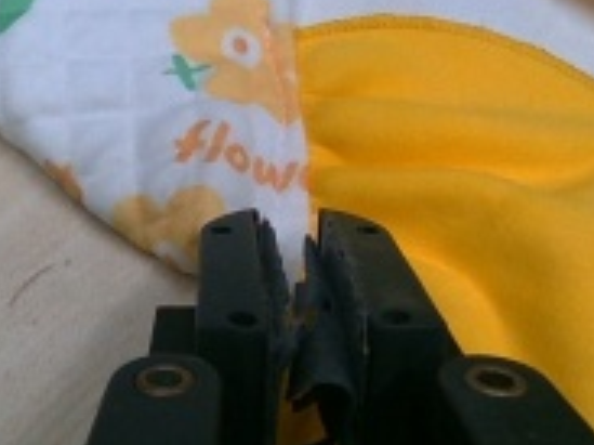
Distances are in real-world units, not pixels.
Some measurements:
What distance separates the point at [215, 92] from the point at [95, 112]?

1.9 cm

Pick the nearer of the point at [465, 420] and the point at [215, 92].
1: the point at [215, 92]
2: the point at [465, 420]

2

How far off is the point at [465, 420] from the point at [569, 267]?
1: 2.1 cm
2: 4.3 cm
3: 18.2 cm
4: 8.8 cm

2

What's the depth of the point at [488, 297] in this frame?
1: 5.4 cm
2: 2.8 cm
3: 10.2 cm
4: 1.5 cm

3

What's the depth of the point at [95, 112] in this frame?
1: 5.3 cm
2: 10.5 cm

2

Camera distance of the point at [569, 267]?
1: 9.9 cm
2: 5.5 cm

1

